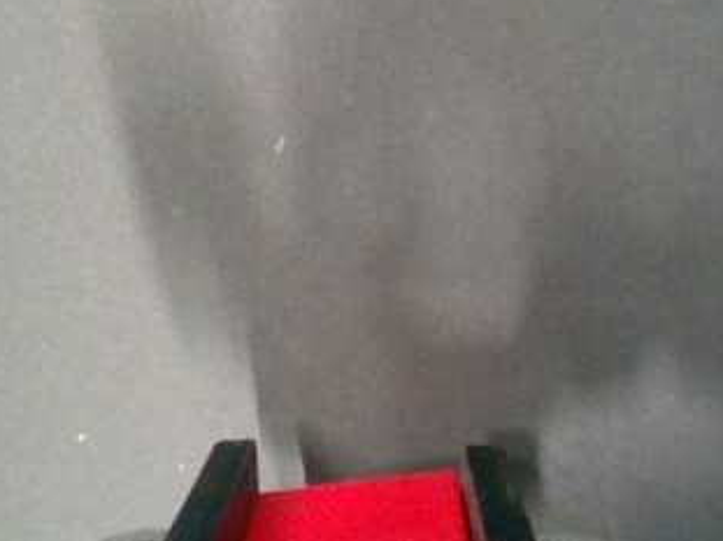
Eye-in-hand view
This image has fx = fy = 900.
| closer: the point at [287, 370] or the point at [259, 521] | the point at [259, 521] |
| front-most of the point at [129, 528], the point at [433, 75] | the point at [433, 75] |
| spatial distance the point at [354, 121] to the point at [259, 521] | 7 cm |
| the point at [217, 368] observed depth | 17 cm |
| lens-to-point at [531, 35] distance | 15 cm |
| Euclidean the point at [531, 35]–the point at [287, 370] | 7 cm |
